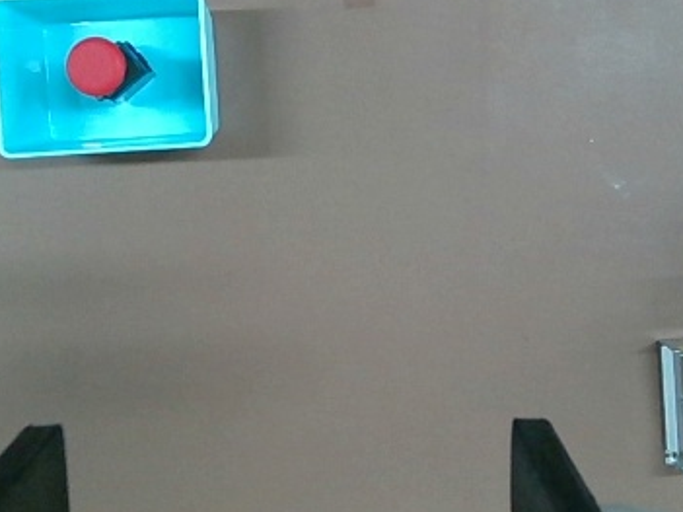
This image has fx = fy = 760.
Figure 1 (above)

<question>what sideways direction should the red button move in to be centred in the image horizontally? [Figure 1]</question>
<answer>right</answer>
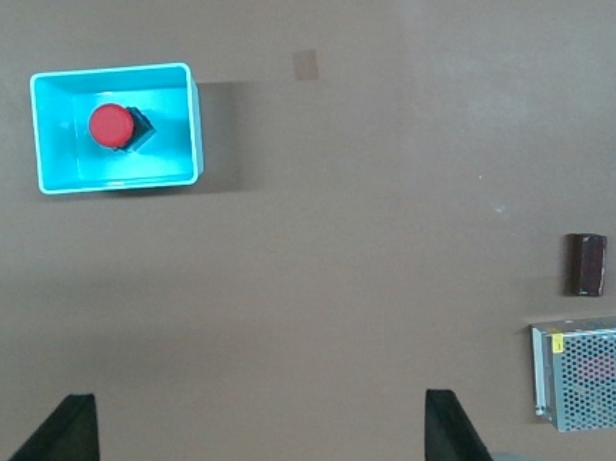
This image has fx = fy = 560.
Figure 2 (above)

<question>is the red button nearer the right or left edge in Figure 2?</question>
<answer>left</answer>
